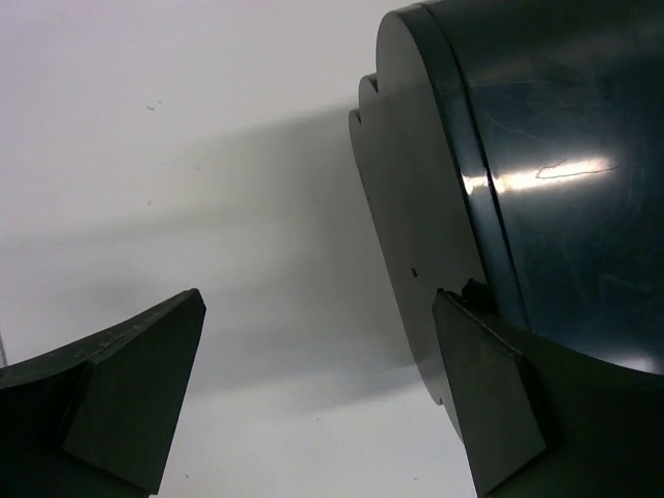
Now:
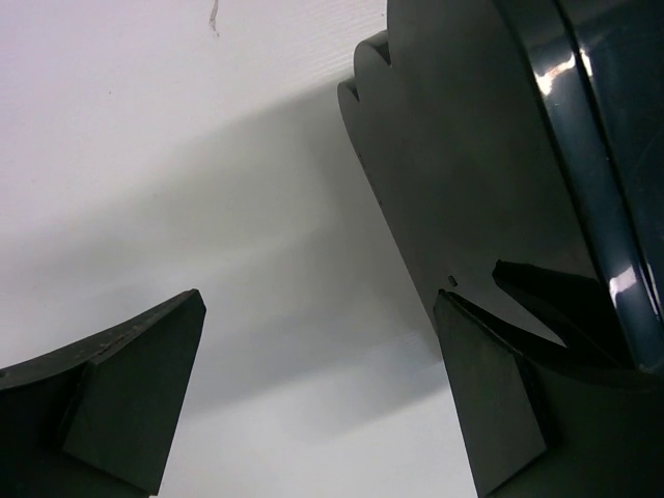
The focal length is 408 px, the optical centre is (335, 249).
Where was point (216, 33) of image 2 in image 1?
hidden
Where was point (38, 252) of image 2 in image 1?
[263, 169]
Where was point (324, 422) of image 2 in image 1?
hidden
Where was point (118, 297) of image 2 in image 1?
[315, 219]
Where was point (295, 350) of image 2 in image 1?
hidden
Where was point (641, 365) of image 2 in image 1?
on the gripper
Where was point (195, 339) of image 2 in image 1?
on the gripper
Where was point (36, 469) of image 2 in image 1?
on the gripper
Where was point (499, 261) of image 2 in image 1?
on the gripper
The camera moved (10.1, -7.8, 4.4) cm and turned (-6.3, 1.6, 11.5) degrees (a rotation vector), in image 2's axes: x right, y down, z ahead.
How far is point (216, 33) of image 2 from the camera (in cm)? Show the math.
In image 1: hidden, so can't triangulate
Depth by eye ≈ 22.7 cm
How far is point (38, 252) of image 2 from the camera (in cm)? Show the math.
In image 1: (263, 169)
Lens distortion: small
With the camera's turn undone = (263, 169) rotated by (6.3, -1.6, -11.5) degrees = (230, 139)
Disparity in x = 230 − 38 = 192 px
Pixels from centre = 230 − 335 = -105 px
Depth = (focal length × move right − pixels from centre × move ahead) ÷ disparity = (408 × 10.1 − (-105) × 4.4) ÷ 192 = (4120.8 − (-462)) ÷ 192 = 4582.8 ÷ 192 = 23.9 cm
